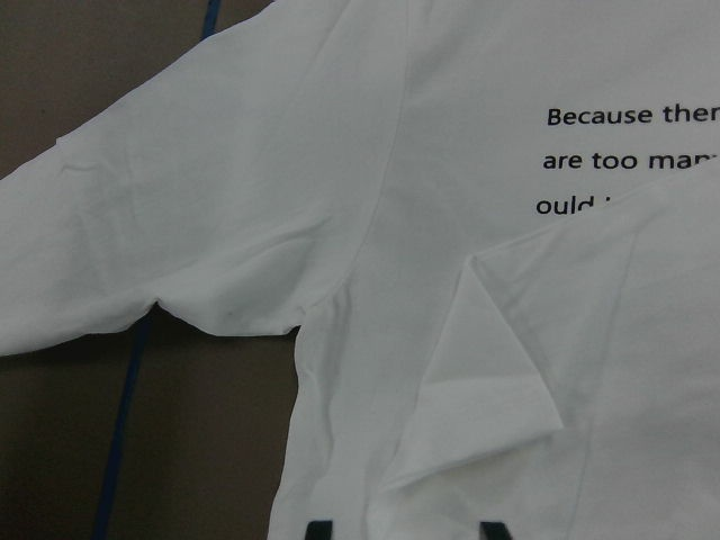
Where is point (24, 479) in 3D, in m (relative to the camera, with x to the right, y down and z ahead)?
(-0.210, 0.132, 0.322)

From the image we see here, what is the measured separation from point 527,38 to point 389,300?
0.154 metres

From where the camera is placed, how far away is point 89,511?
11.80 inches

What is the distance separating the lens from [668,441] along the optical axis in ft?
0.677

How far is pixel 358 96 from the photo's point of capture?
299 mm

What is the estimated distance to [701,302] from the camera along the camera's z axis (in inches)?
8.43

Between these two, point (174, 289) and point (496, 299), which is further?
point (174, 289)

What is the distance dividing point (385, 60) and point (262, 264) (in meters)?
0.136

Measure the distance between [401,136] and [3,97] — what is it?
34.7 cm

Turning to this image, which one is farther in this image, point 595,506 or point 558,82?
point 558,82

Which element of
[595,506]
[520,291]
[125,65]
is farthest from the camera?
[125,65]

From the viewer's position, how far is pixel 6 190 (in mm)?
389

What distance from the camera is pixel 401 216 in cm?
27.1

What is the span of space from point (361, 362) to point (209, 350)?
94mm

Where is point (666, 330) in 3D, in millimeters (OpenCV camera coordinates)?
(127, 26, 216)

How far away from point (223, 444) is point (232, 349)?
51 mm

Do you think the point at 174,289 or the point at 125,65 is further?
the point at 125,65

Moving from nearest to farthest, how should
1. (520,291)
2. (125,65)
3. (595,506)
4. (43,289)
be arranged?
(595,506)
(520,291)
(43,289)
(125,65)

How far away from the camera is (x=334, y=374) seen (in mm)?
262

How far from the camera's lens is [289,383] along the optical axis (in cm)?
27.5

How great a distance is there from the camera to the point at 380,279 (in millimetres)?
267

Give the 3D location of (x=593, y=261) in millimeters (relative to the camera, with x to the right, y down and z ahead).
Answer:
(104, -3, 233)

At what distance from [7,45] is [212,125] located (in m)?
0.246
